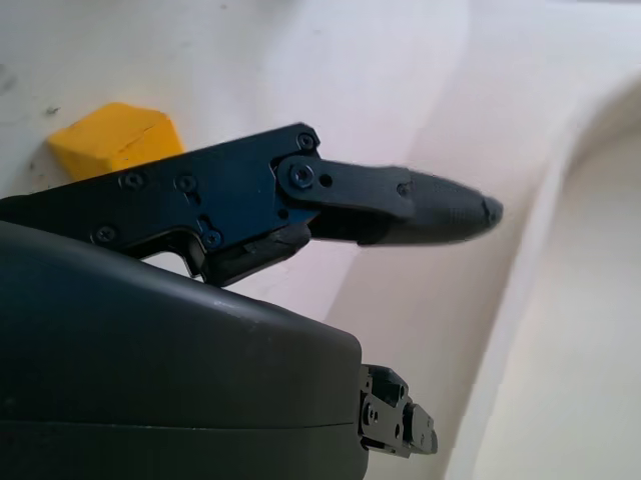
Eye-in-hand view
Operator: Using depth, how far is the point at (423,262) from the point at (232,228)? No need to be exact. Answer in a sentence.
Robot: The 3D distance between the point at (423,262) and the point at (232,228) comes to 746 mm.
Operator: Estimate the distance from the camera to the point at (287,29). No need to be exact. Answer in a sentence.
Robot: The range from the camera to the point at (287,29) is 337 mm.
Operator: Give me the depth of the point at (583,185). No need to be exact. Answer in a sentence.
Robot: The camera is separated from the point at (583,185) by 819 mm.
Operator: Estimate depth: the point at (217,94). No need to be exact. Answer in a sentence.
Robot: From the viewpoint of this photo, the point at (217,94) is 296 mm away.
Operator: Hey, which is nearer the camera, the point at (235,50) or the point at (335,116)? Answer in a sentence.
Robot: Measured from the camera, the closer of the point at (235,50) and the point at (335,116) is the point at (235,50).
